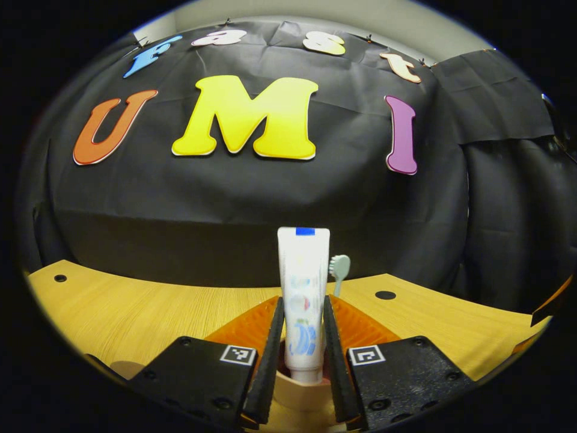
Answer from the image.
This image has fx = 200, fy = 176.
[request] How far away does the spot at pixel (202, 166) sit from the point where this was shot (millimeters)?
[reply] 377 mm
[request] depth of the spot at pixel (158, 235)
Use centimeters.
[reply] 34.3 cm
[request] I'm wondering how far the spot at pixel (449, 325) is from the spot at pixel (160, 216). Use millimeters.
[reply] 662 mm
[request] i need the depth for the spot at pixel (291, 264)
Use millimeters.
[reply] 125 mm
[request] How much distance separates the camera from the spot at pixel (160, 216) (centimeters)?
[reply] 34.4 cm
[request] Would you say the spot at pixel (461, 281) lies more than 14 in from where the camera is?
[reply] yes
